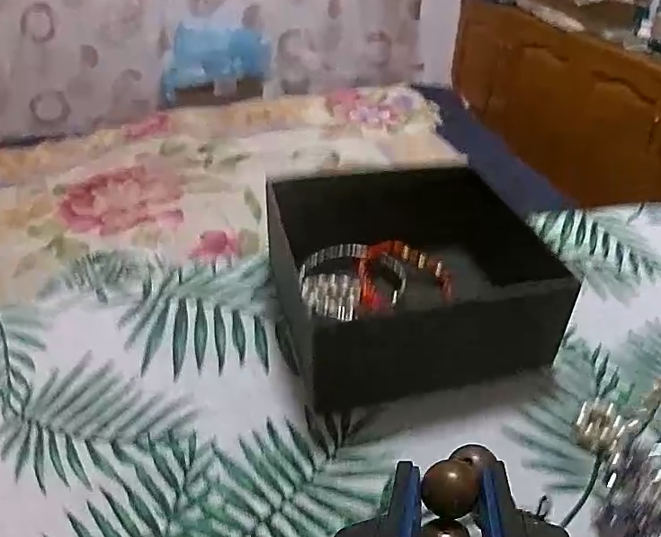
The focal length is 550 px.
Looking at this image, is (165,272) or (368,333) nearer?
(368,333)

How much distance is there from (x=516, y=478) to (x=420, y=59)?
2.16 metres

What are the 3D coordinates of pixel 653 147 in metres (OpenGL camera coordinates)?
(0.853, 0.359, -1.299)

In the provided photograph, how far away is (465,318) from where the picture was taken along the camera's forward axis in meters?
0.23

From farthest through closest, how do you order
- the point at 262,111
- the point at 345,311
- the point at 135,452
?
1. the point at 262,111
2. the point at 345,311
3. the point at 135,452

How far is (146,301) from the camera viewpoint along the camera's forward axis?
1.016 ft

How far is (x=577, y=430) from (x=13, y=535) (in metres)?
0.26

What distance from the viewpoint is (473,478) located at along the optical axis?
0.11 meters

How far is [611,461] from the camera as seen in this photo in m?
0.22

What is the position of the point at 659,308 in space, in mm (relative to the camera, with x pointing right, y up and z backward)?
(208, -22, -308)

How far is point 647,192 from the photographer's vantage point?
1346 millimetres

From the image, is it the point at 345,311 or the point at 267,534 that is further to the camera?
the point at 345,311

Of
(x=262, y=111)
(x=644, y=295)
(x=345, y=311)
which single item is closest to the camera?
(x=345, y=311)

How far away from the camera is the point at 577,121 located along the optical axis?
1.58 m

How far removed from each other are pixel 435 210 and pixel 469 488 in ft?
0.81

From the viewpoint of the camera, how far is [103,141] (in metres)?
1.25

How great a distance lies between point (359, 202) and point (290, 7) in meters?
1.83

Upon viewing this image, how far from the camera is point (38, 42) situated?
1.64 meters

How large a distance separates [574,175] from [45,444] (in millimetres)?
1718

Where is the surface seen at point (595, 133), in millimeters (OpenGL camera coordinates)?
(778, 432, -1508)

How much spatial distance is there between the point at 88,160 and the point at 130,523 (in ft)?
3.72

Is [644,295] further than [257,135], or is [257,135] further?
[257,135]

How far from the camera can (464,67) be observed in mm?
2158
